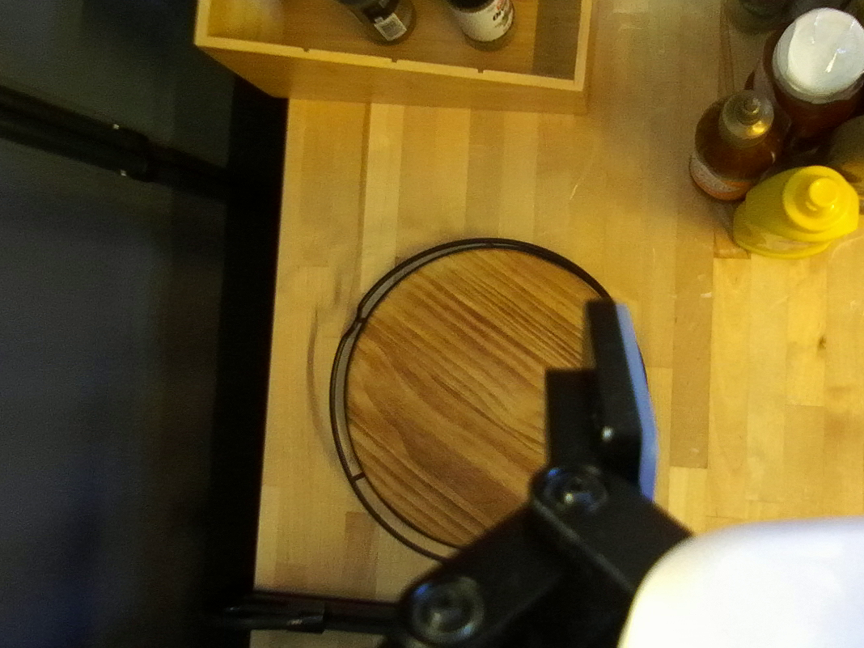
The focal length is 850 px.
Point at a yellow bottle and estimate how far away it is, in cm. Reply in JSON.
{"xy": [798, 210], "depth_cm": 51.7}
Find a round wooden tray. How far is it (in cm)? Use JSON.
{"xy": [468, 323], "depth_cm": 65.4}
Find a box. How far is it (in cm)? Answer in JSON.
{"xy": [399, 74], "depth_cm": 61.8}
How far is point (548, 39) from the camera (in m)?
0.681
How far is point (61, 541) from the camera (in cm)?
68.0
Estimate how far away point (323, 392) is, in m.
0.693
